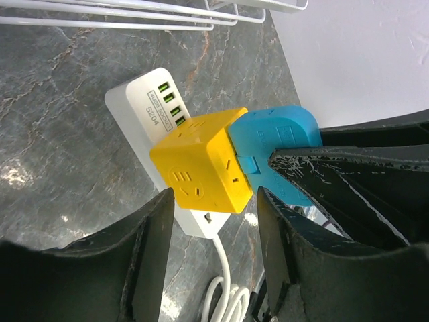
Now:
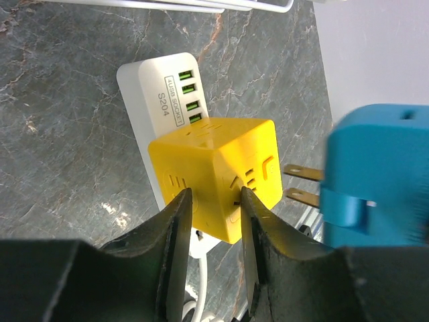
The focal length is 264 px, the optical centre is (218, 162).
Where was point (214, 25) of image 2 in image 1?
[204, 41]
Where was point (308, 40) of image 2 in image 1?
[274, 49]
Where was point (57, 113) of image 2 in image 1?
[105, 111]
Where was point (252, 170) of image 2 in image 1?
moved
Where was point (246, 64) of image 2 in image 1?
[231, 70]
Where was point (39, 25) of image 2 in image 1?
[90, 47]
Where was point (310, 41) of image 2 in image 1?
[275, 50]
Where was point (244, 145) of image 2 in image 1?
moved
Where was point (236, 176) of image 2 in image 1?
moved
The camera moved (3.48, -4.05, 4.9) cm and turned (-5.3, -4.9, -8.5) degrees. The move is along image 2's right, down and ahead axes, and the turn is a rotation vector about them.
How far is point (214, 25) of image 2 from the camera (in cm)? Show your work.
Same point in image 1: (204, 41)
Lens distortion: small
Corrected for the turn = (204, 41) rotated by (5.3, 4.9, 8.5) degrees = (247, 11)
Disparity in x = 247 - 214 = 33 px
Pixels from centre = 247 - 218 = 29 px
Depth = (focal length * move right - pixels from centre * move ahead) / disparity = (264 * 3.48 - 29 * 4.9) / 33 = (918.72 - 142.1) / 33 = 776.62 / 33 = 23.5 cm
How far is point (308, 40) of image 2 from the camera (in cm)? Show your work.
Same point in image 1: (274, 49)
Lens distortion: small
Corrected for the turn = (274, 49) rotated by (5.3, 4.9, 8.5) degrees = (320, 28)
Disparity in x = 320 - 308 = 12 px
Pixels from centre = 320 - 218 = 102 px
Depth = (focal length * move right - pixels from centre * move ahead) / disparity = (264 * 3.48 - 102 * 4.9) / 12 = (918.72 - 499.8) / 12 = 418.92 / 12 = 34.9 cm
